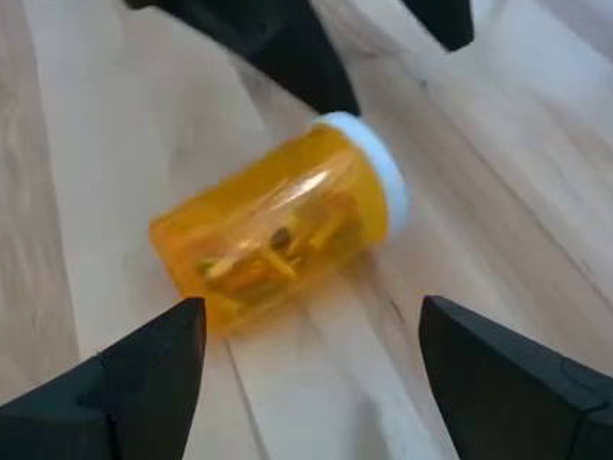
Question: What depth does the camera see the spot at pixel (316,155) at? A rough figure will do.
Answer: 14 centimeters.

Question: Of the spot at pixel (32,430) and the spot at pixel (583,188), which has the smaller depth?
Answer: The spot at pixel (32,430).

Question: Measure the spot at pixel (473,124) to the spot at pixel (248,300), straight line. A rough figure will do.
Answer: 13 centimeters.

